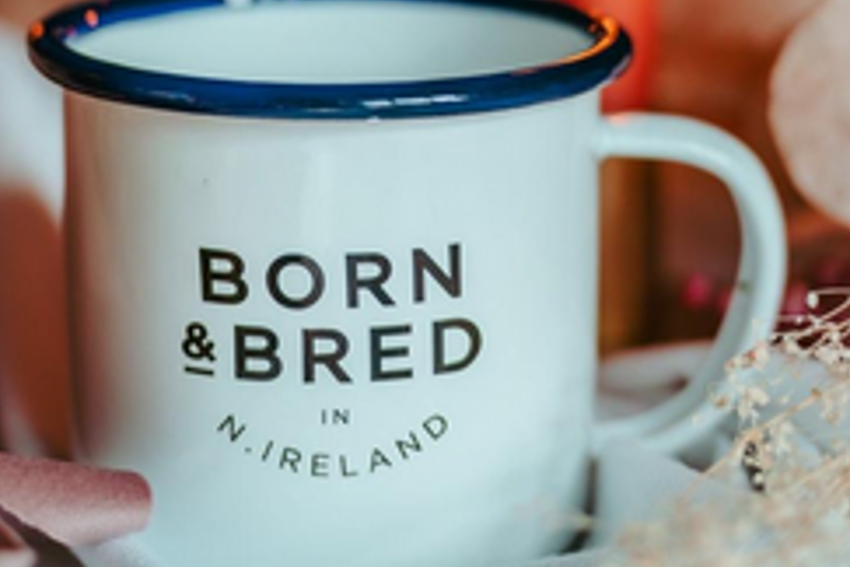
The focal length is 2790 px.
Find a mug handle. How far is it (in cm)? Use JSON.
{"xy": [746, 278], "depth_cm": 42.7}
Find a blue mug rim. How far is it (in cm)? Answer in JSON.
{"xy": [323, 96], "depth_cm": 38.2}
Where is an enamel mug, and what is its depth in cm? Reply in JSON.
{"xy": [355, 267], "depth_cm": 39.0}
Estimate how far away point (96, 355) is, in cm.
41.2
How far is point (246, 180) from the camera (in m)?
0.39
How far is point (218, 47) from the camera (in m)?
0.45
